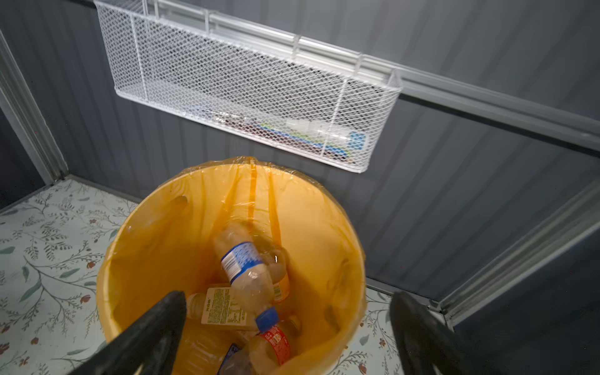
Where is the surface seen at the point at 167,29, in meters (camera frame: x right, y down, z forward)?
(-0.145, -0.171, 0.251)

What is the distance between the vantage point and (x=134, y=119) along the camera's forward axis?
0.49 m

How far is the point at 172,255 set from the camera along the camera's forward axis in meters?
0.30

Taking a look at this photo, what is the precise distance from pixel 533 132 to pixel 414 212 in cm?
21.3

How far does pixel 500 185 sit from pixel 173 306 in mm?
516

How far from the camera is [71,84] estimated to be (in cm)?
48.3

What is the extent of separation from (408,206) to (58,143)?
943 mm

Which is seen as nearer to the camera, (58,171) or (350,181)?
(350,181)

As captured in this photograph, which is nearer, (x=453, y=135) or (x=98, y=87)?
(x=453, y=135)

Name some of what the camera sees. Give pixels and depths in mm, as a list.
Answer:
- blue-labelled bottle (248, 269): 318 mm

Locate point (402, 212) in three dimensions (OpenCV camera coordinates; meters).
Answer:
(0.247, 0.060, 0.456)

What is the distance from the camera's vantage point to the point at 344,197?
1.546ft

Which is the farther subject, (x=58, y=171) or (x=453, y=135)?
(x=58, y=171)

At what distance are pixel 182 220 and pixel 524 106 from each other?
0.51 meters

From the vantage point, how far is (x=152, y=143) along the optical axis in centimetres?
52.1

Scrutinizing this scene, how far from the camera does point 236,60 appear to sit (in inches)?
10.22

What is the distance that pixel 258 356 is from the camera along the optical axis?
1.007 ft

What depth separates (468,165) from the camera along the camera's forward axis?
0.37 m
